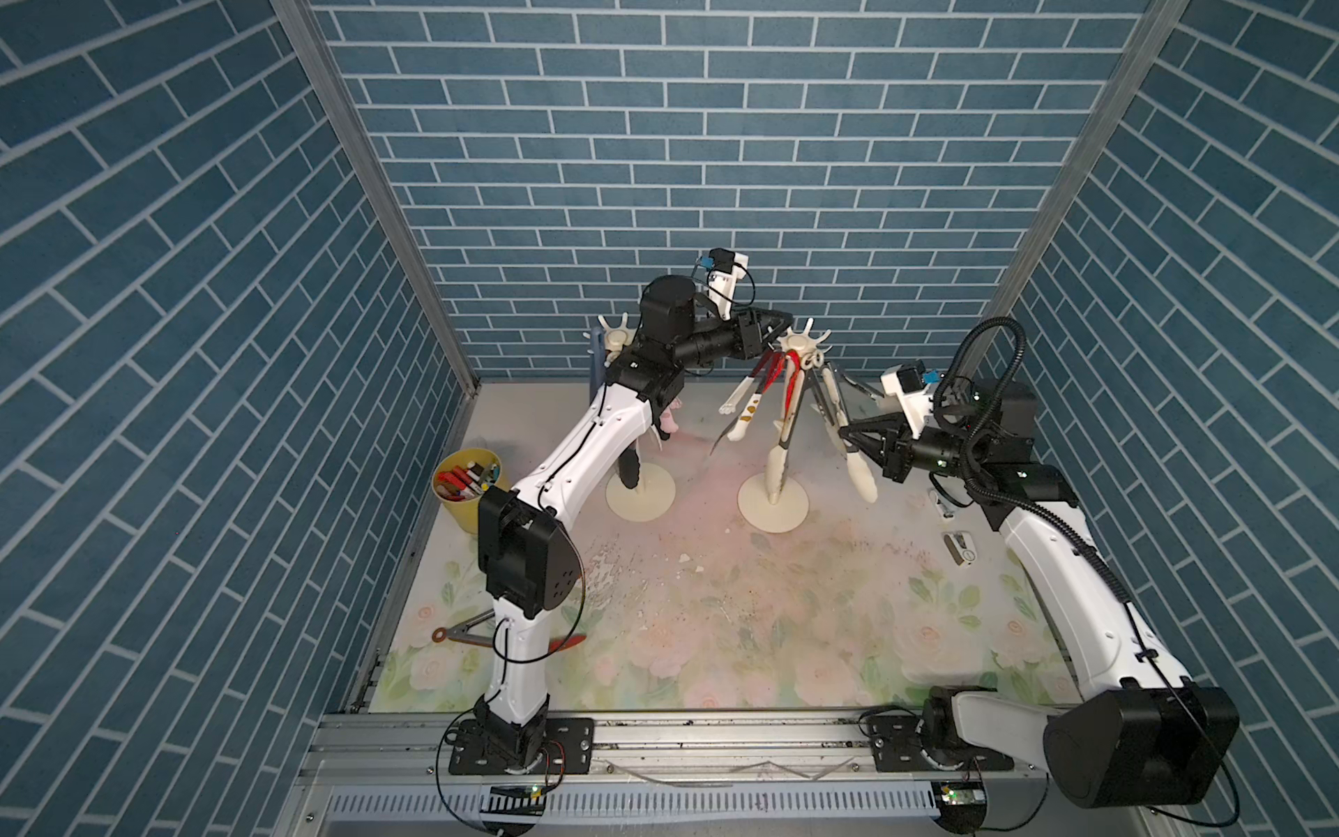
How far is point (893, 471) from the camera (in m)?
0.66
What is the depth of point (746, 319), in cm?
67.0
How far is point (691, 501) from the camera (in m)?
1.02
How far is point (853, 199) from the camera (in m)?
0.93
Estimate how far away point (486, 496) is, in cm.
51.8
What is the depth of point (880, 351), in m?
1.21
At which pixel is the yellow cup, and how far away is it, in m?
(461, 457), 0.910 m
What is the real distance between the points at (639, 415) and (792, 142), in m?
0.57
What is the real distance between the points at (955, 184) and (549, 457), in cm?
85.3
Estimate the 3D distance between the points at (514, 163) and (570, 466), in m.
0.62
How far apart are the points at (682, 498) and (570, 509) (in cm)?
50.7
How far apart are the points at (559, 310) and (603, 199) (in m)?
0.28
